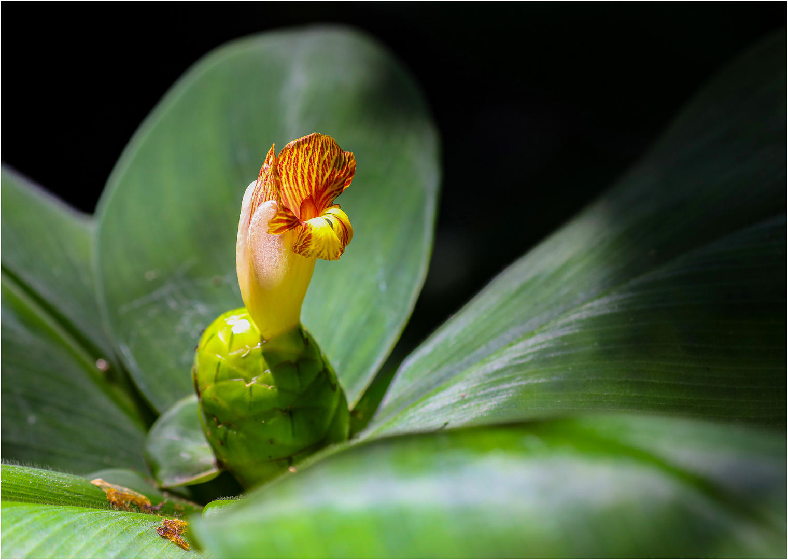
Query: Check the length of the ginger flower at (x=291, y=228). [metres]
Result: 0.050 m.
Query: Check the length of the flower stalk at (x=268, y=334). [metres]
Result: 0.086 m.
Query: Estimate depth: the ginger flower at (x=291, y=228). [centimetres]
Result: I'd estimate 18.8 cm.
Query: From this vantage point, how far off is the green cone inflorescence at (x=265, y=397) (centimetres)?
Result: 19.6 cm or so.
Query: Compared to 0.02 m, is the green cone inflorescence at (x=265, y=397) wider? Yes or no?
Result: Yes
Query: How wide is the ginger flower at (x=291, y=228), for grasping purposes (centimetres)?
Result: Around 2.6 cm across.
